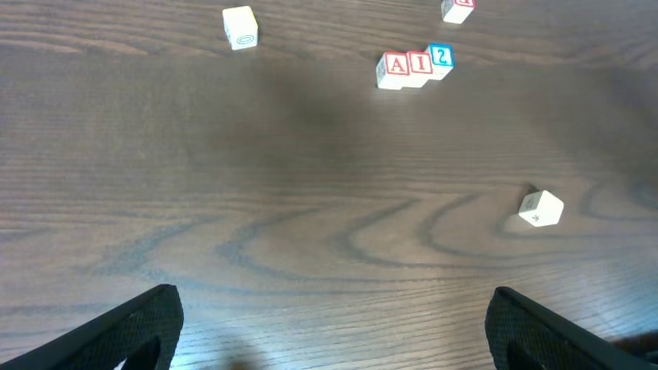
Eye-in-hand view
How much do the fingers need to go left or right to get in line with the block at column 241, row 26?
Left by 9.7 centimeters
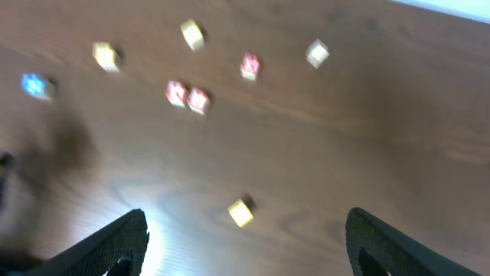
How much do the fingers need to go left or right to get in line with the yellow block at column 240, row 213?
Left by 0.5 centimeters
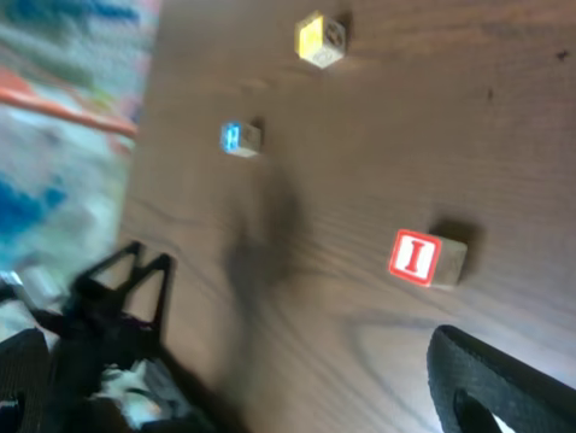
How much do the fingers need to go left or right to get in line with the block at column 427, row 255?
Right by 11.6 centimeters
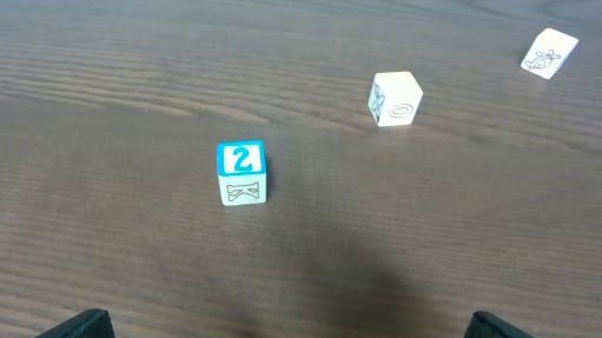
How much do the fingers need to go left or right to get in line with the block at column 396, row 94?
Right by 8.4 centimeters
